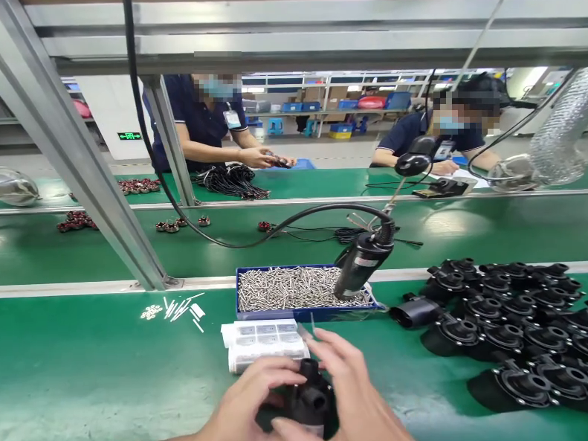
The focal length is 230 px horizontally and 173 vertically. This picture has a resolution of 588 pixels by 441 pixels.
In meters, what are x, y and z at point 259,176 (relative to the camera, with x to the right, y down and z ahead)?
(-0.189, -0.303, 1.243)

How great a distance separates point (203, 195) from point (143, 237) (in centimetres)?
56.9

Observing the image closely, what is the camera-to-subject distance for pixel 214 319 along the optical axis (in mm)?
377

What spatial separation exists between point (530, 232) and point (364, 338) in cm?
80.0

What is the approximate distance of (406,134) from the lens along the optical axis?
1.376m

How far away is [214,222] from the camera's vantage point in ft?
2.320

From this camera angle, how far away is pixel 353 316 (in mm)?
393

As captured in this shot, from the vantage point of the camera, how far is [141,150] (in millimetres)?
3197

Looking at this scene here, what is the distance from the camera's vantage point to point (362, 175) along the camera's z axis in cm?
129.6

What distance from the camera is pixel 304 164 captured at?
175.3 cm

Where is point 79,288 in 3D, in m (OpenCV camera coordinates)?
(-0.456, 0.189, 0.410)

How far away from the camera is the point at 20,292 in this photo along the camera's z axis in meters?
0.377

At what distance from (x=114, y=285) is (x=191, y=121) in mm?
769

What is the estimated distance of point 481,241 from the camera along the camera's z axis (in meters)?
0.865

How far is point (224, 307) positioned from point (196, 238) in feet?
1.085

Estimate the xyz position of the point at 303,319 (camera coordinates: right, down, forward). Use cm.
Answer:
(1.6, 21.3, 37.1)
